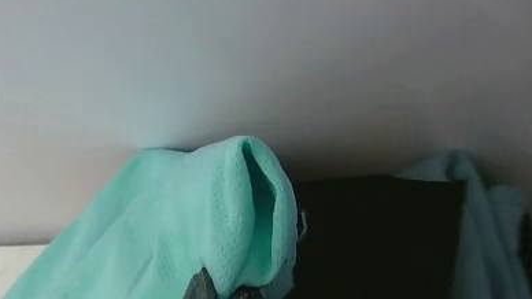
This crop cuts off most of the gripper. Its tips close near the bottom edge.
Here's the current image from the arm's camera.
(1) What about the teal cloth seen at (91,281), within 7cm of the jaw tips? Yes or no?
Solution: No.
